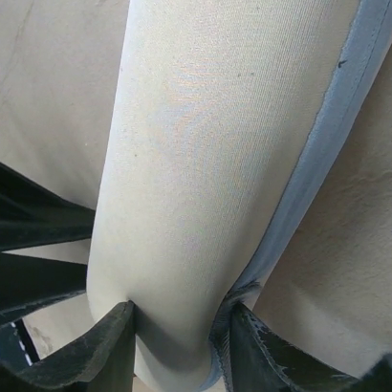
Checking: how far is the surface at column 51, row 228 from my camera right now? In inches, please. Around 7.9 inches.
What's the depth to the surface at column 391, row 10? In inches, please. About 3.7 inches from the camera.
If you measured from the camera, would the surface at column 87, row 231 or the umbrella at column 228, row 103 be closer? Going with the umbrella at column 228, row 103.
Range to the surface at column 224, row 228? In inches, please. About 4.5 inches.
